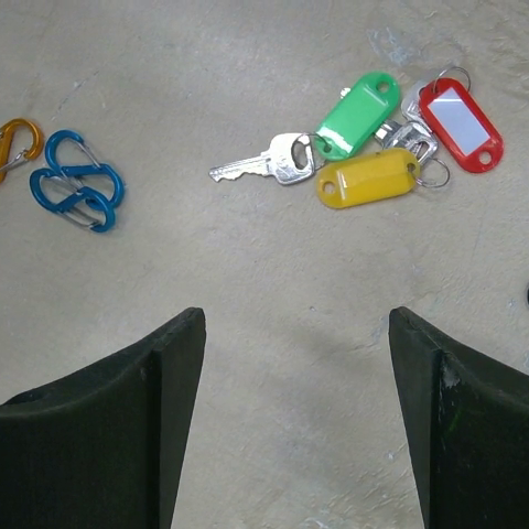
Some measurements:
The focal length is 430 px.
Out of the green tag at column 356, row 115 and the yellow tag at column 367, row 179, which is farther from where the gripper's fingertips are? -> the green tag
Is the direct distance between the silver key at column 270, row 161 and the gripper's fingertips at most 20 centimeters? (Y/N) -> Y
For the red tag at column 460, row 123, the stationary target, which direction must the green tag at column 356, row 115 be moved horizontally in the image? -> right
